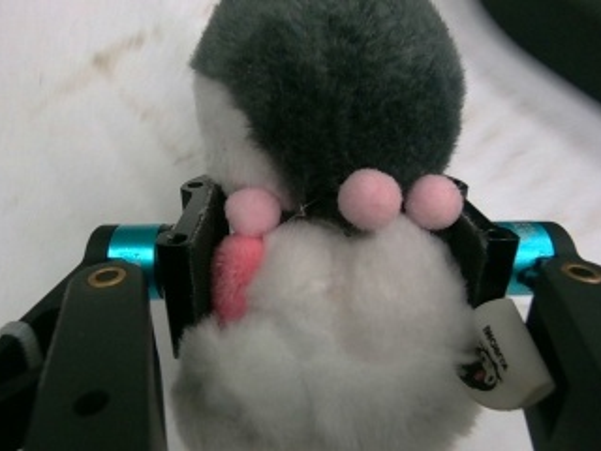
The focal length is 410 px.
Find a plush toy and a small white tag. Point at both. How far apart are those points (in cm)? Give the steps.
Plush toy: at (331, 226), depth ≈ 9.1 cm
Small white tag: at (498, 367), depth ≈ 7.2 cm
Offset in the image plane ≈ 3.7 cm
Depth offset = 9.1 − 7.2 = 1.9 cm
Total distance = √(offset in the image plane² + depth offset²) = √(3.7² + 1.9²) = 4.2 cm
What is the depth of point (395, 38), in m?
0.080
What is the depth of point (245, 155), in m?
0.091
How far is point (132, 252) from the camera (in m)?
0.084
